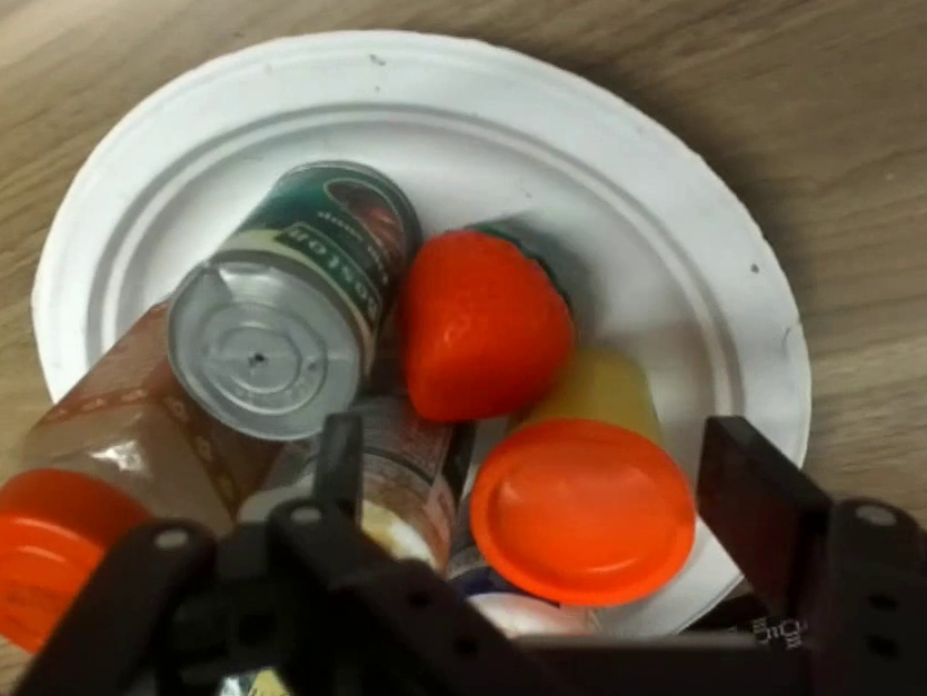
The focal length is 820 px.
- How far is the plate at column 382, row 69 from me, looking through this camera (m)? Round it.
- The depth is 0.18 m.
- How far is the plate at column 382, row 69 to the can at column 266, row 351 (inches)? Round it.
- Roughly 3 in.
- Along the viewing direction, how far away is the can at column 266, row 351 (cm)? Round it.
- The can at column 266, row 351 sits about 17 cm away.
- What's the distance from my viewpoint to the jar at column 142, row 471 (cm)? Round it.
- Roughly 16 cm from the viewpoint.
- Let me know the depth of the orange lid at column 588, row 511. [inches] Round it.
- That's 7 in.
